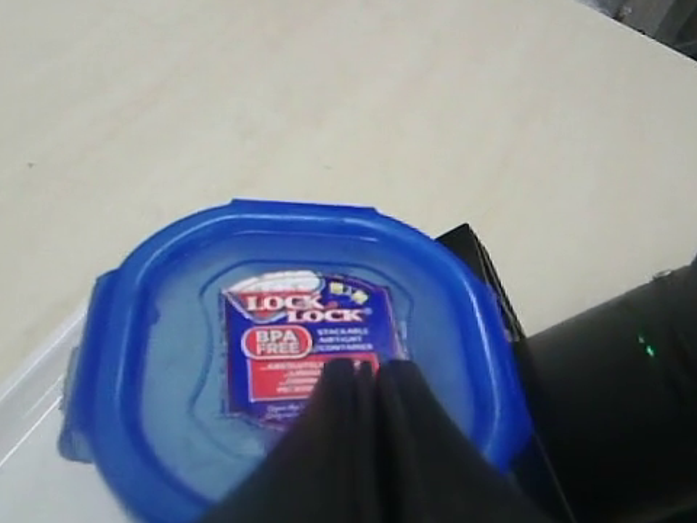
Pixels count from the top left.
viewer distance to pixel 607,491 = 16.4 centimeters
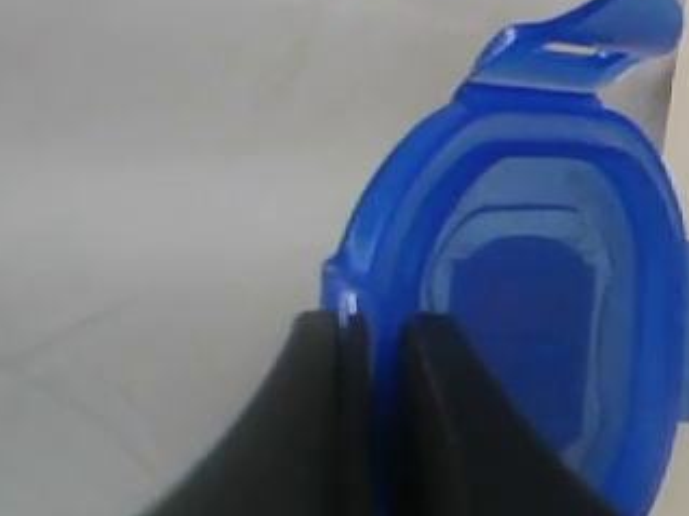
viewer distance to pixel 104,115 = 49.6 centimeters
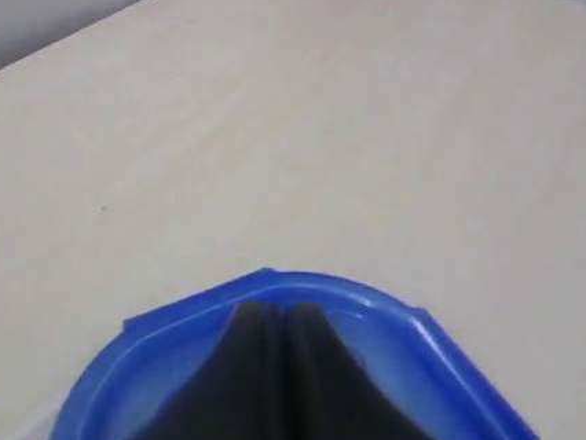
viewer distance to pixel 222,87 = 51.1 centimeters
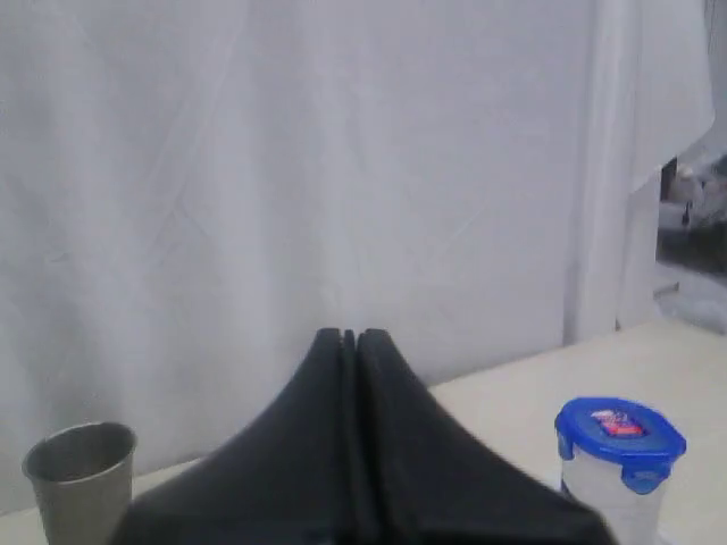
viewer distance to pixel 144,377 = 61.4 centimeters
